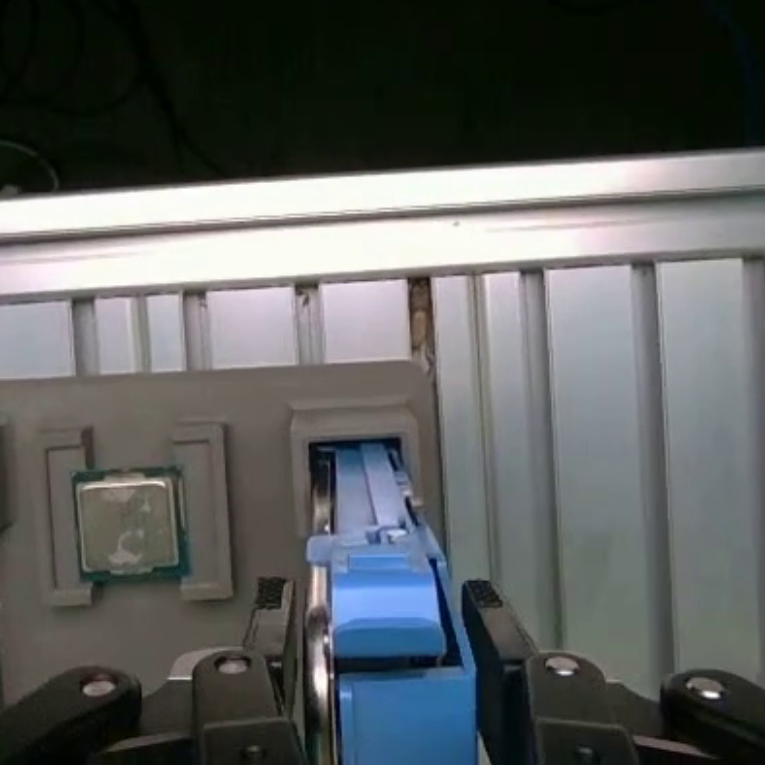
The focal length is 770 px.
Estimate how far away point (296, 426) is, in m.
0.245
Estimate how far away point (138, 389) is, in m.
0.265
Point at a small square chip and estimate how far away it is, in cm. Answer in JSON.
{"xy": [131, 532], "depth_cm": 25.3}
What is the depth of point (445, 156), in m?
1.095
